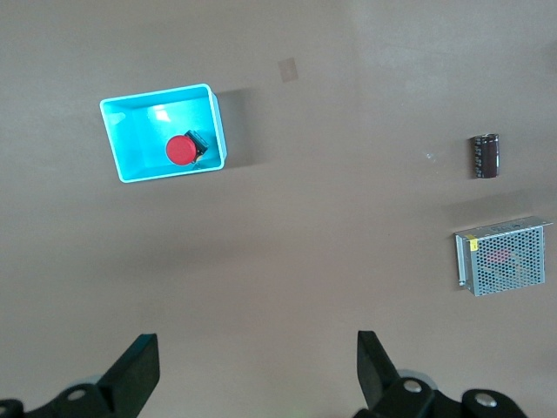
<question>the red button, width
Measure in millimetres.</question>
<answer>About 38 mm.</answer>
